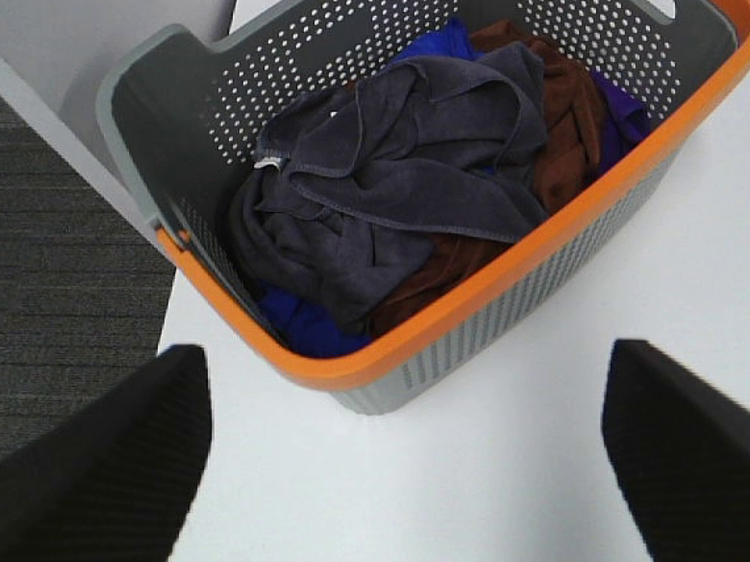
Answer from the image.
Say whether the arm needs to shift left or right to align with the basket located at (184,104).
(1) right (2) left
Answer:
2
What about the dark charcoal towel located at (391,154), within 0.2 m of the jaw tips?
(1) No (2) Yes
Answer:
1
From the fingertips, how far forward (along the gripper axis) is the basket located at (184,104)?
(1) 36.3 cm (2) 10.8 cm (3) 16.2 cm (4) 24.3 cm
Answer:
1
